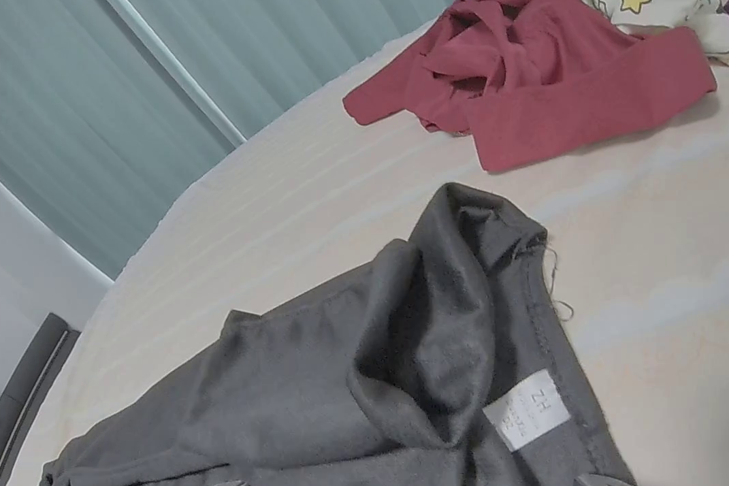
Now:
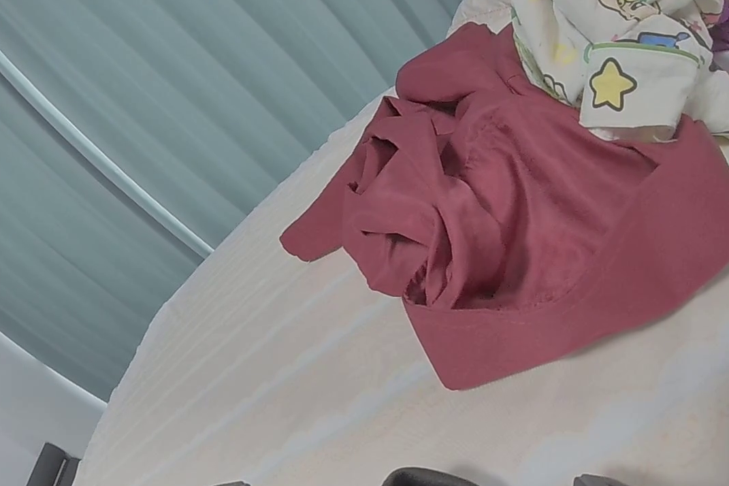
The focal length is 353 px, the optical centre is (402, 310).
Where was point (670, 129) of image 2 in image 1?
[669, 28]
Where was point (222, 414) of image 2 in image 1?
[266, 231]
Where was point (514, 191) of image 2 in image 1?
[554, 60]
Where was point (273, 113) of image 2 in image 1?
[330, 17]
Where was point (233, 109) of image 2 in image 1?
[291, 6]
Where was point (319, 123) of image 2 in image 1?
[373, 35]
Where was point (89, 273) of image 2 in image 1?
[119, 150]
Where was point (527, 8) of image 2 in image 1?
out of view
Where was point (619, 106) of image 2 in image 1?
[637, 11]
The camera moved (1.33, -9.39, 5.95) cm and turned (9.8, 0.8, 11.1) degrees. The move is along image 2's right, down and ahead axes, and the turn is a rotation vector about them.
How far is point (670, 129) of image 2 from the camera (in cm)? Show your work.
Same point in image 1: (669, 28)
Lens distortion: too large to triangulate
Estimated depth ≈ 11.7 cm
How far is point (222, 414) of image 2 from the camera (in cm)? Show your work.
Same point in image 1: (266, 231)
Lens distortion: too large to triangulate
Estimated depth ≈ 31.4 cm
